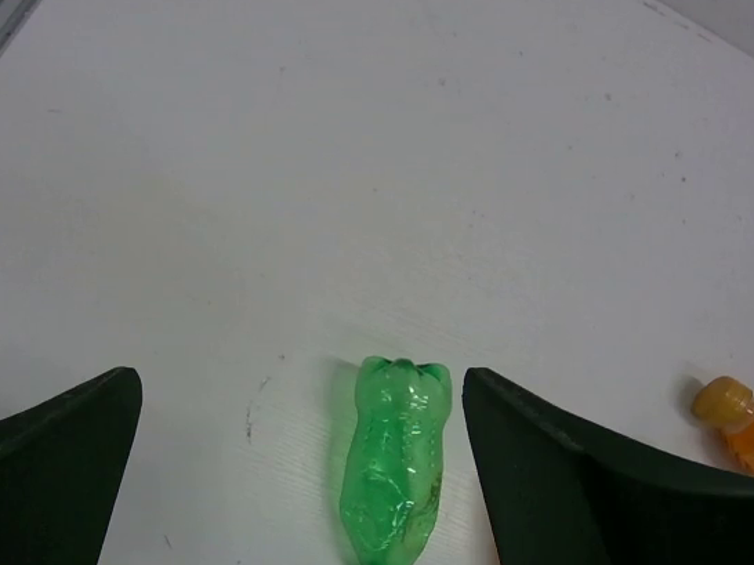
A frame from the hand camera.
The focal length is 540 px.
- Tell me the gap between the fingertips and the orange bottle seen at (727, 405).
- 41.8 centimeters.
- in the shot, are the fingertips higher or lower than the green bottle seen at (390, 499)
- Higher.
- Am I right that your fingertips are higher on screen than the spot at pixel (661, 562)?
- Yes.
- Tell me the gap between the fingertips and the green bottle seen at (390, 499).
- 19.0 centimeters.
